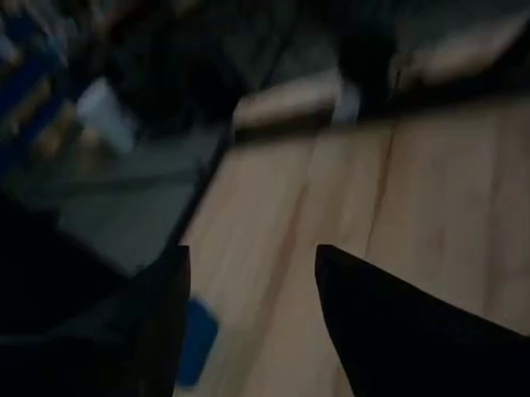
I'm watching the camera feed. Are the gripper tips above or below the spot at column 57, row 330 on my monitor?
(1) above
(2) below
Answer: (1) above
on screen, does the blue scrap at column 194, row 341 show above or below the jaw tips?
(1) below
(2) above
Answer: (1) below
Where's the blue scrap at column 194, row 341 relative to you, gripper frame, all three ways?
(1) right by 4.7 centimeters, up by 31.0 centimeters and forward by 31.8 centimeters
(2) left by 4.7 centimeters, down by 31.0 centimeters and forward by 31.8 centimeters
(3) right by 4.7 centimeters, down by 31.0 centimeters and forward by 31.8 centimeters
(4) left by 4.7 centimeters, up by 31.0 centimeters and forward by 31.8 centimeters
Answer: (2) left by 4.7 centimeters, down by 31.0 centimeters and forward by 31.8 centimeters
